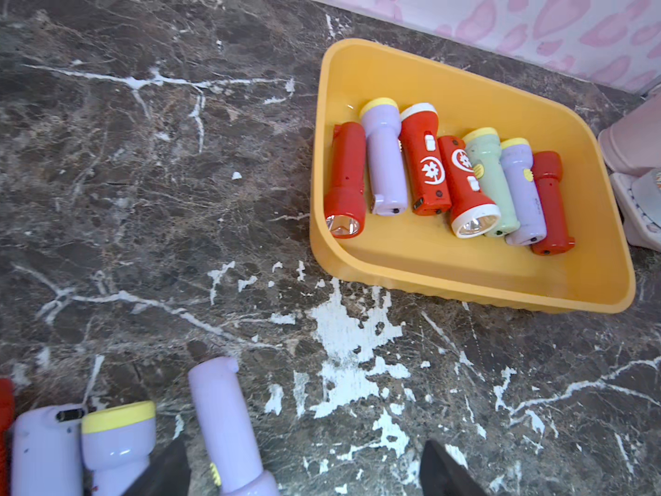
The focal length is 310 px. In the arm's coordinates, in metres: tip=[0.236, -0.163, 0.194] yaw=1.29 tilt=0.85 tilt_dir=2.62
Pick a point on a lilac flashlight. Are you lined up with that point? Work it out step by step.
Lilac flashlight: pixel (233, 451)
Going straight down, the gripper lands at: (249, 421)
Offset right in the picture: about -0.011 m
Offset up in the picture: about -0.018 m
Picture right, in the arm's axes = (cos(yaw), sin(yaw)) = (cos(1.29), sin(1.29)) = (0.277, 0.961)
Picture up, in the arm's axes = (-sin(yaw), cos(yaw)) = (-0.961, 0.277)
Move = offset right * picture right + offset up * picture up = -0.011 * (0.277, 0.961) + (-0.018) * (-0.961, 0.277) = (0.014, -0.016) m
New position = tip + move = (0.236, -0.163) + (0.014, -0.016) = (0.250, -0.179) m
Length of the move = sqrt(0.014^2 + (-0.016)^2) = 0.021 m
Lined up (within 0.02 m)? 0.021 >= 0.02, so no
